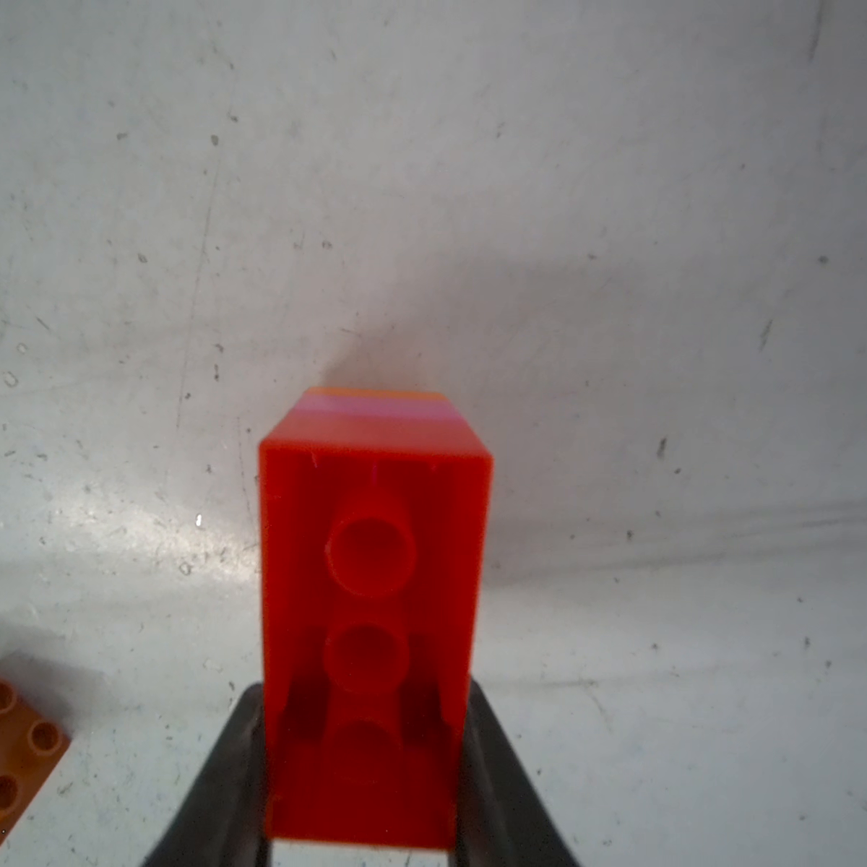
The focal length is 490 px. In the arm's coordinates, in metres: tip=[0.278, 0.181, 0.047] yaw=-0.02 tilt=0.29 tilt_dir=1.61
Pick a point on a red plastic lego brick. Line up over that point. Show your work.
Red plastic lego brick: at (377, 778)
Spot straight below the gripper: (365, 710)
Offset right in the image: about 0.003 m
Offset up in the image: about 0.005 m, ignoring height (the point only appears below the landing spot because of the viewpoint)
Image right, in the arm's axes = (cos(yaw), sin(yaw)) = (cos(-0.02), sin(-0.02)) = (1.000, -0.020)
Image up, in the arm's axes = (-sin(yaw), cos(yaw)) = (0.020, 1.000)
Move = offset right * image right + offset up * image up = 0.003 * (1.000, -0.020) + 0.005 * (0.020, 1.000) = (0.003, 0.005) m
Goal = tip + move = (0.278, 0.181) + (0.003, 0.005) = (0.281, 0.186) m
Distance to move = sqrt(0.003^2 + 0.005^2) = 0.006 m
Lined up to begin with (within 0.02 m)? 0.006 < 0.02, so yes
